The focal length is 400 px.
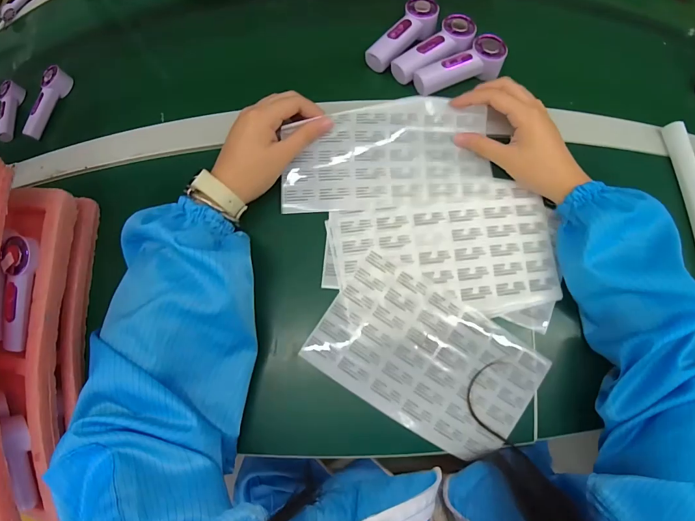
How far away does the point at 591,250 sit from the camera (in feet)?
0.90

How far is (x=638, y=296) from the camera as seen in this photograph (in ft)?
0.86

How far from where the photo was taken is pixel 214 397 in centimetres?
30.8

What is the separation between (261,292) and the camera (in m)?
0.35

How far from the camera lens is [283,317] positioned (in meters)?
0.35

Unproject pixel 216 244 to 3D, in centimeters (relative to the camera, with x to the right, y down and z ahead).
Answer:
(-10.8, -1.4, 32.0)

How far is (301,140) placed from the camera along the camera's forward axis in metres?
0.34

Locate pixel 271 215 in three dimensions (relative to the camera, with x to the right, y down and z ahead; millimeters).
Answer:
(-70, -41, 363)

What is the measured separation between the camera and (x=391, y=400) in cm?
32.5

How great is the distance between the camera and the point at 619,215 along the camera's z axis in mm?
270

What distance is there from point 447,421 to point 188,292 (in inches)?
9.35

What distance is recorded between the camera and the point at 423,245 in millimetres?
349

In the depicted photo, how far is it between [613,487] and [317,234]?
0.999 ft

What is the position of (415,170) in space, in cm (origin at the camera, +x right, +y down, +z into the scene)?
(6.2, -8.4, 36.2)
